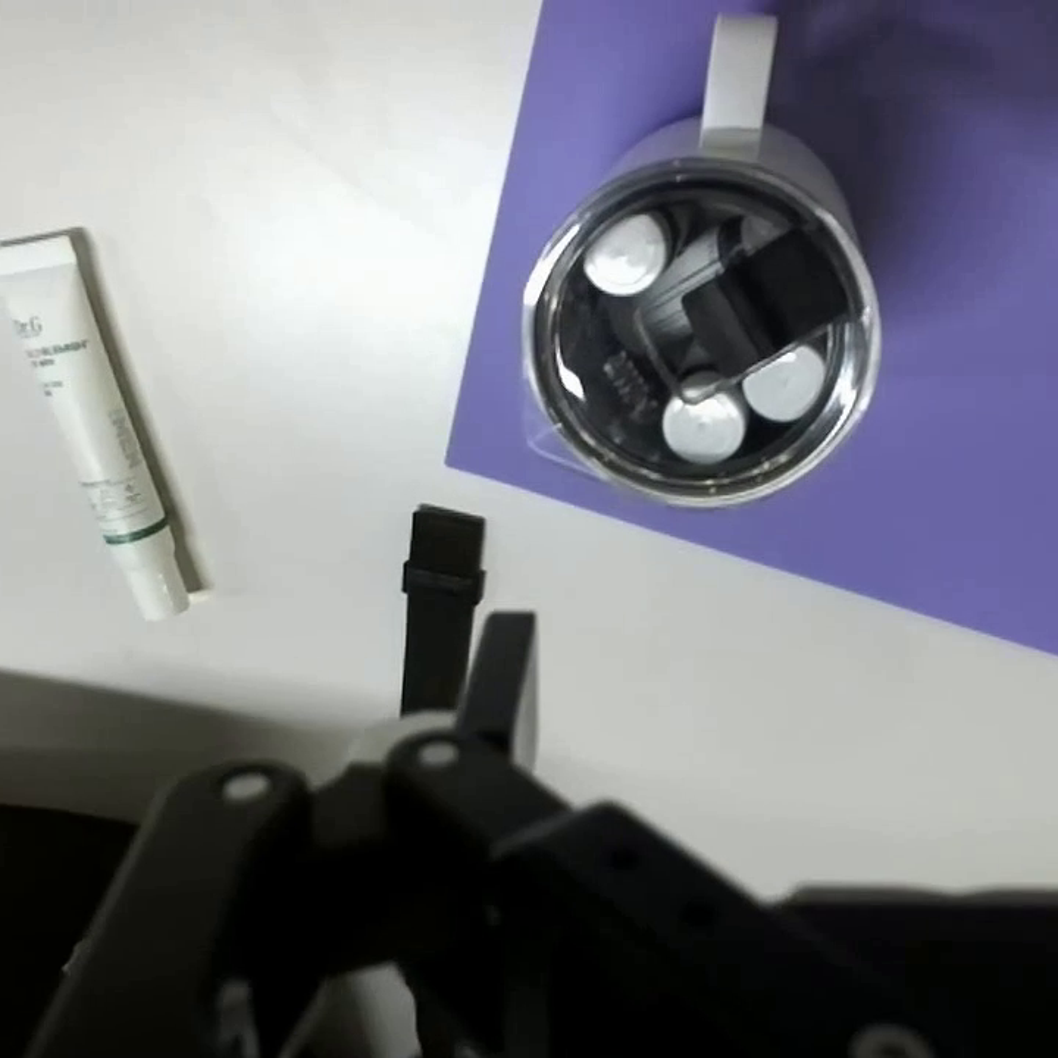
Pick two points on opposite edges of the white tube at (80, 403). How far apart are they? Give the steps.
True size ≈ 14.3 cm
Endpoints: (24, 242), (155, 618)
Size in pixels = √((155 - 24)² + (618 - 242)²) = 398 px
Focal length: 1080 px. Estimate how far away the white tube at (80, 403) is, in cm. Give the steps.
Depth = focal length × true size / size in pixels = 1080 × 14.3 / 398 = 38.8 cm
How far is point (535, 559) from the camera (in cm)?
40.7
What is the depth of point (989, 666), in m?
0.402
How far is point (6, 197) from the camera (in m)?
0.367
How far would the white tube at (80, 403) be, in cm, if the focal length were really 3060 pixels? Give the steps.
Depth = focal length × true size / size in pixels = 3060 × 14.3 / 398 = 109.9 cm
